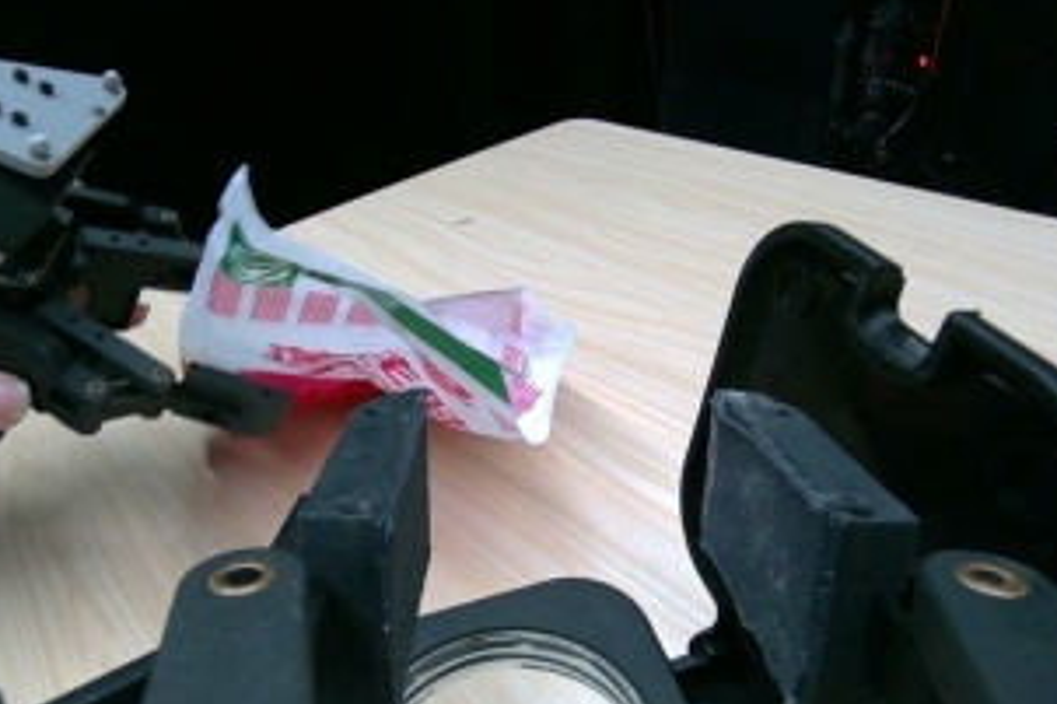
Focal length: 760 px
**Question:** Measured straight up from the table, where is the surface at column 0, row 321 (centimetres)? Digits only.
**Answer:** 11.3

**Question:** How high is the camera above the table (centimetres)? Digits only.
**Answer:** 21.3

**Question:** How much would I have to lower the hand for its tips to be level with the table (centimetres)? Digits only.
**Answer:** 14.1

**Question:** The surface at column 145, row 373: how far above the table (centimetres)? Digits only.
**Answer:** 8.6

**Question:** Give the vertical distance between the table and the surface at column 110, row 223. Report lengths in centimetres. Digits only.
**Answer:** 11.3

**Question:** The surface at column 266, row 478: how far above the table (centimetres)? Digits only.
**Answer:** 0.0

